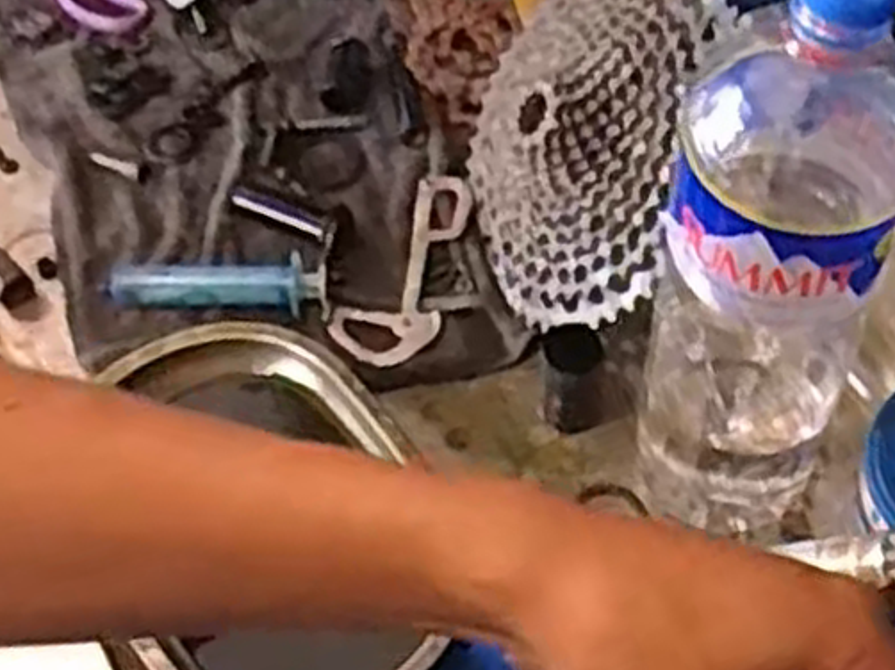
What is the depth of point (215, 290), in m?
0.677
